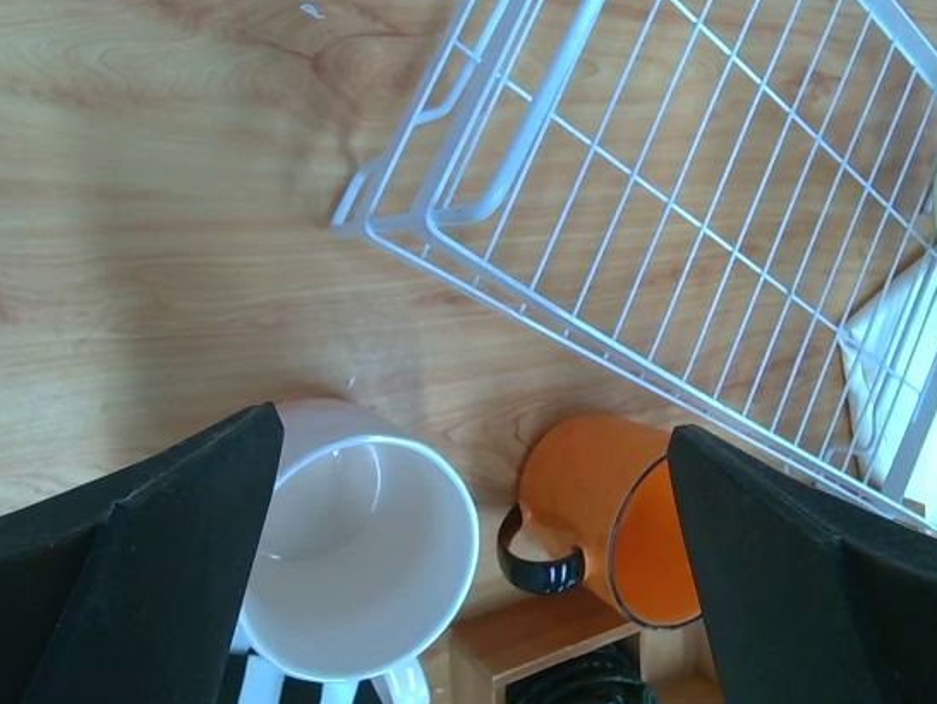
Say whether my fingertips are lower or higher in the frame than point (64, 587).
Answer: In the frame, the fingertips appear higher than point (64, 587).
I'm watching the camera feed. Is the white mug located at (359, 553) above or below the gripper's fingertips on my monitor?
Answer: The white mug located at (359, 553) appears below the gripper's fingertips in the camera image.
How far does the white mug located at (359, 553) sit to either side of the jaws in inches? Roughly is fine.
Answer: Roughly 2 inches to the left.
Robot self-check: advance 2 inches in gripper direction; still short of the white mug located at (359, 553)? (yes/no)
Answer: no
